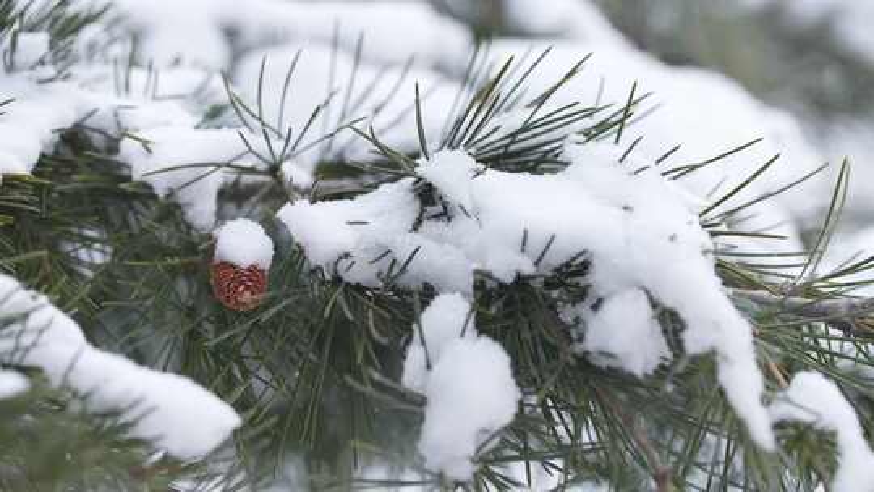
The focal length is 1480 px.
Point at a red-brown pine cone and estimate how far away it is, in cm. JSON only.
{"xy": [238, 285], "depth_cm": 76.9}
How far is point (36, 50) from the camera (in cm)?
87.1
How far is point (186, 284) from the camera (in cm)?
84.6
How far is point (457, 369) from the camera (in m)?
0.678
